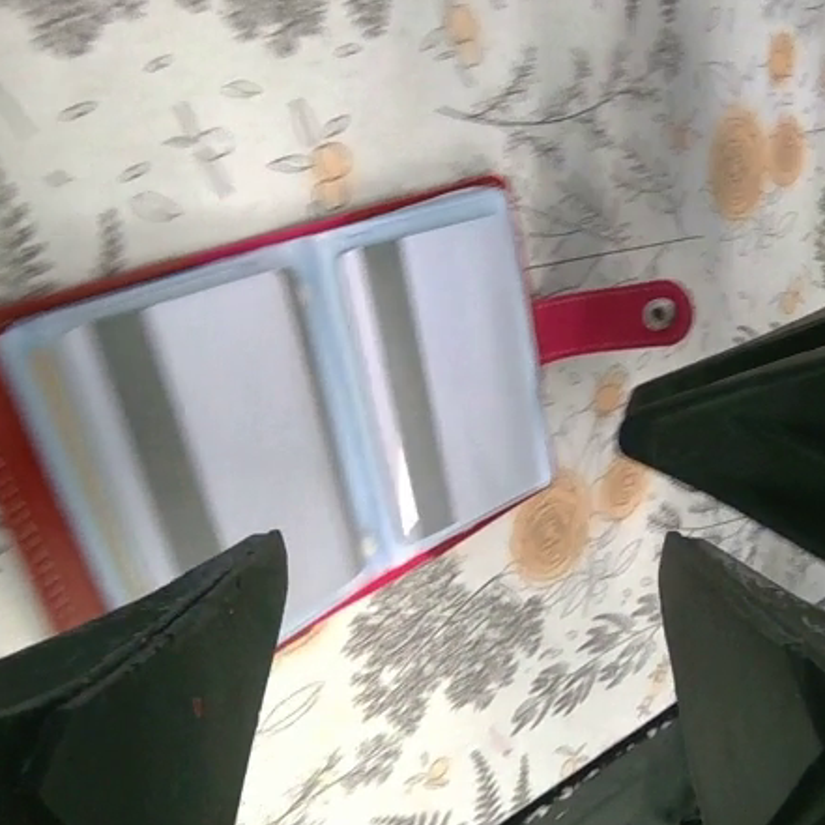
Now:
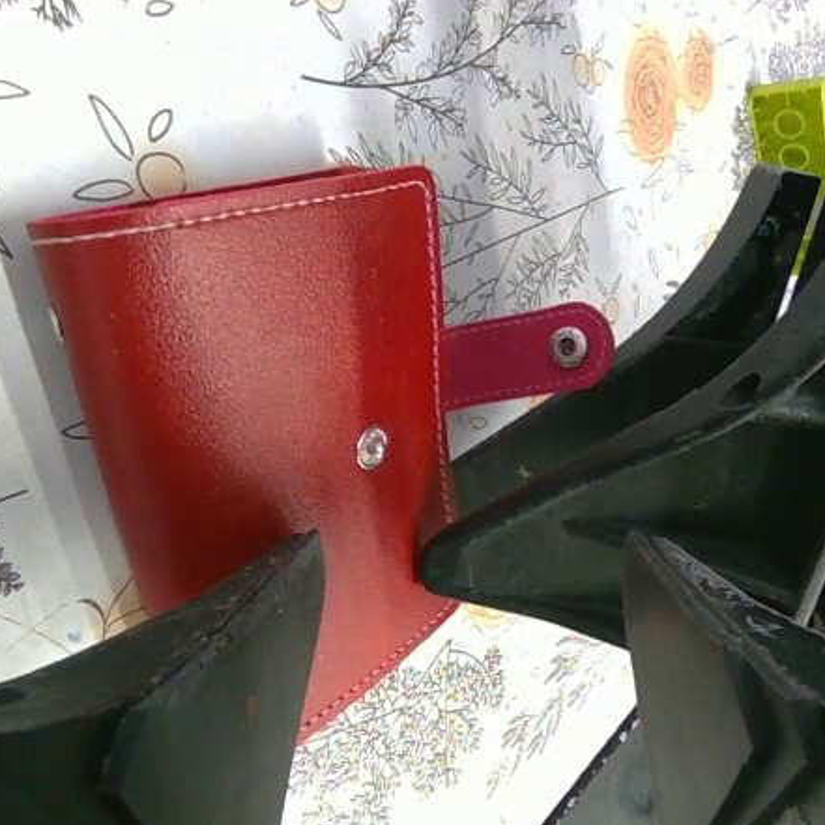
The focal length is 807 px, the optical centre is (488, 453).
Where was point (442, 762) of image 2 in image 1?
[476, 682]
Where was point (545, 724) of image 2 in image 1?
[575, 688]
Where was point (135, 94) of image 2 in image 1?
[325, 103]
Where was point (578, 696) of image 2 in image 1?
[612, 674]
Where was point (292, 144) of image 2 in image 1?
[427, 153]
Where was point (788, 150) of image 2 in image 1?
out of view
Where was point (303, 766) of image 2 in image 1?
[362, 634]
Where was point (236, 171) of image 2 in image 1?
[383, 166]
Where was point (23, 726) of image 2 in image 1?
on the gripper
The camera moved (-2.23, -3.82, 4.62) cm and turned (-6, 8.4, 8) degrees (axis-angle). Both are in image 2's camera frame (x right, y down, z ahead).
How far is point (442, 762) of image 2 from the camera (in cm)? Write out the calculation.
In image 1: (476, 682)
Lens distortion: small
With the camera's turn undone = (476, 682) rotated by (6, -8.4, -8) degrees = (384, 603)
Disparity in y = 603 - 762 = -159 px
Pixels from centre = 603 - 453 = 150 px
Depth = (focal length * move down - pixels from centre * move ahead) / disparity = (807 * (-3.82) - 150 * 4.62) / (-159) = (-3082.74 - 693) / (-159) = -3775.74 / (-159) = 23.7 cm
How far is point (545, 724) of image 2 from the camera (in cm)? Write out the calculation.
In image 1: (575, 688)
Lens distortion: small
With the camera's turn undone = (575, 688) rotated by (6, -8.4, -8) degrees = (481, 592)
Disparity in y = 592 - 724 = -132 px
Pixels from centre = 592 - 453 = 139 px
Depth = (focal length * move down - pixels from centre * move ahead) / disparity = (807 * (-3.82) - 139 * 4.62) / (-132) = (-3082.74 - 642.18) / (-132) = -3724.92 / (-132) = 28.2 cm
